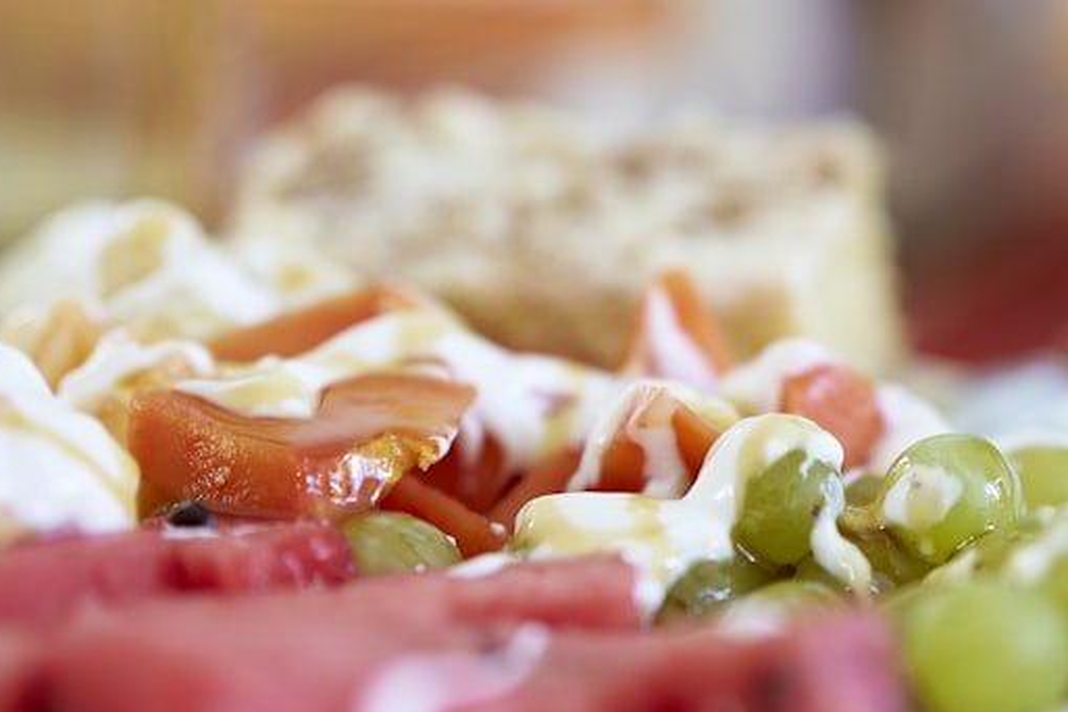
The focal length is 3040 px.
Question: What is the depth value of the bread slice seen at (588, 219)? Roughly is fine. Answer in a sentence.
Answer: The bread slice seen at (588, 219) lies at roughly 51 cm from the camera.

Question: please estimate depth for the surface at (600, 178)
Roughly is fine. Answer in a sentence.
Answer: In this image, the depth of the surface at (600, 178) is roughly 53 cm.

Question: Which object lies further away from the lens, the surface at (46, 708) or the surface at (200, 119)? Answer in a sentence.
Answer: Measured from the camera, the farther of the surface at (46, 708) and the surface at (200, 119) is the surface at (200, 119).

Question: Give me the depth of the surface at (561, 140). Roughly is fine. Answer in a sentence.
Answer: In this image, the depth of the surface at (561, 140) is roughly 54 cm.

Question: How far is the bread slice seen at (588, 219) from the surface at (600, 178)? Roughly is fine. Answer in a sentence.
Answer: The estimated distance from the surface at (600, 178) to the bread slice seen at (588, 219) is 2 cm.

